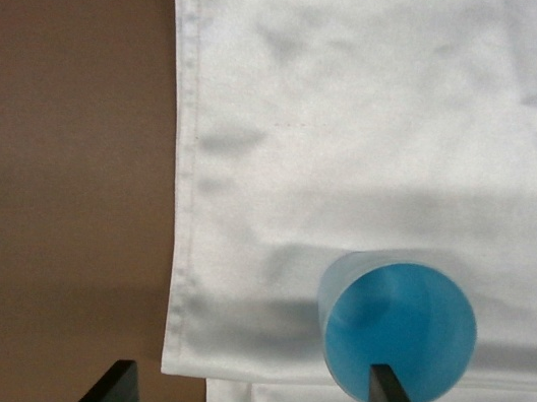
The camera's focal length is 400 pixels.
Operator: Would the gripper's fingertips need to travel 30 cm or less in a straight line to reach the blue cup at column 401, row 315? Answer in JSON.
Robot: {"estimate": true}
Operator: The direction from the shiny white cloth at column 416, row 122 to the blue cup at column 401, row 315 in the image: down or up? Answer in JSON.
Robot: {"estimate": "down"}
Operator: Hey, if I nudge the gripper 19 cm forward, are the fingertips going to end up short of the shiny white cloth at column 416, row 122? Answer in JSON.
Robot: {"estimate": false}
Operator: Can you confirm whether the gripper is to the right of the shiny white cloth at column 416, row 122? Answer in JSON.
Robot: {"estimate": false}
